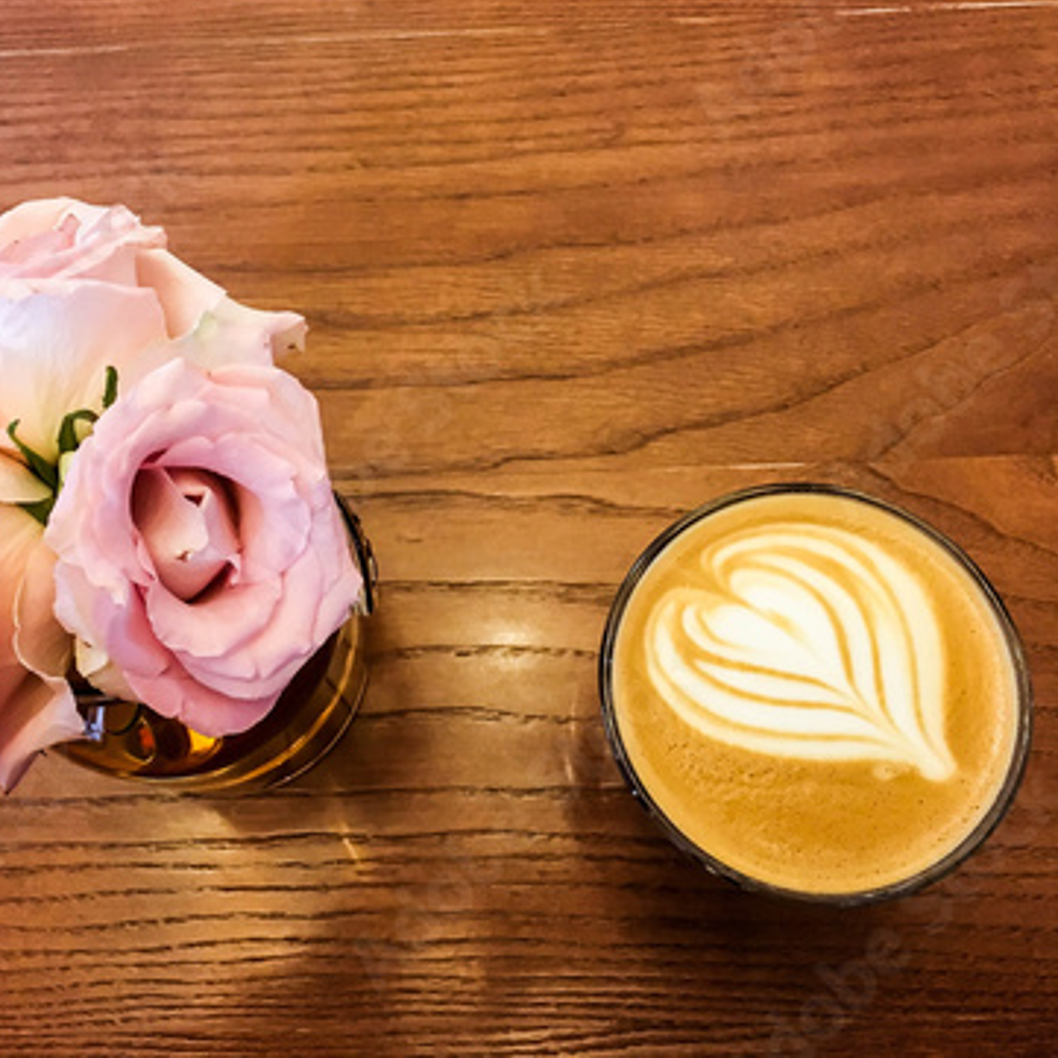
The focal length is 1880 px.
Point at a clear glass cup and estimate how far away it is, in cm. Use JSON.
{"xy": [748, 877], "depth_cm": 38.7}
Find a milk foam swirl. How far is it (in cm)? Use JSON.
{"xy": [807, 649], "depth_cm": 40.2}
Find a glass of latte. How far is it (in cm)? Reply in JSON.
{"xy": [816, 693], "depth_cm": 39.8}
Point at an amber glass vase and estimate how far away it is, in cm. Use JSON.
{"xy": [256, 745], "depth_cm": 39.8}
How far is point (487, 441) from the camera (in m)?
0.448
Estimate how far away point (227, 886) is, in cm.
42.8
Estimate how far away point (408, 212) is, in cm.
46.7
